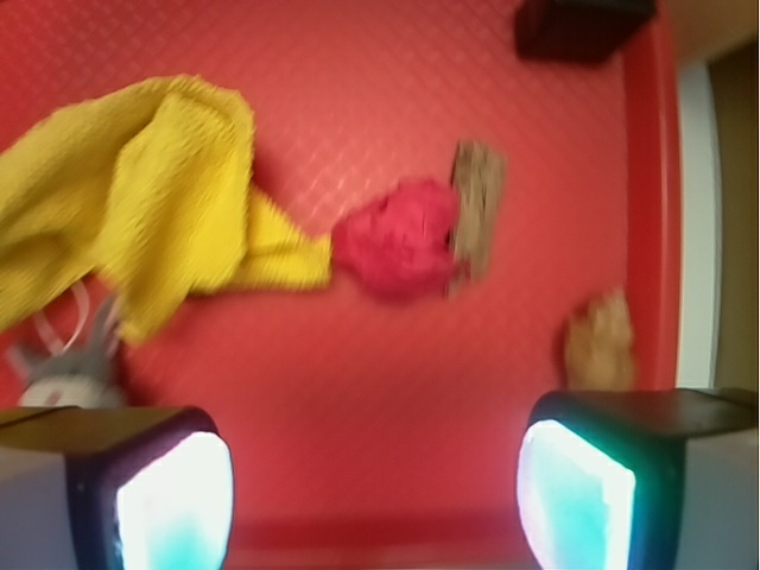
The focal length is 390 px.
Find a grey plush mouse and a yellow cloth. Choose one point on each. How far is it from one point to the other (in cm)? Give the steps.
Grey plush mouse: at (77, 377), depth ≈ 15.8 cm
Yellow cloth: at (138, 187), depth ≈ 13.7 cm
Difference across the image ≈ 8.4 cm
Depth difference = 15.8 − 13.7 = 2.1 cm
Straight-line distance = √(difference across the image² + depth difference²) = √(8.4² + 2.1²) = 8.7 cm
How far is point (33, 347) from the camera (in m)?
0.179
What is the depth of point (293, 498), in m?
0.186
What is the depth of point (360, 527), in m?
0.184
